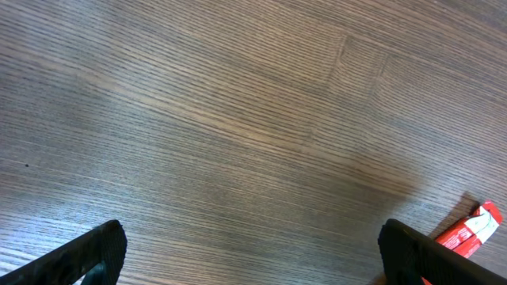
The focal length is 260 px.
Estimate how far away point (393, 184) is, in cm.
21.3
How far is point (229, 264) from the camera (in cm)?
20.1
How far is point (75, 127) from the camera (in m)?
0.17
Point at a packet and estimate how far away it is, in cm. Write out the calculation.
Pixel: (469, 232)
Edge pixels: (462, 218), (481, 244)
Span in pixels = √((481 − 462)² + (244 − 218)²) = 32 px
Physical span ≈ 2.7 cm
Distance from the camera = focal length × physical span ÷ span in pixels = 260 × 2.7 ÷ 32 = 21.9 cm
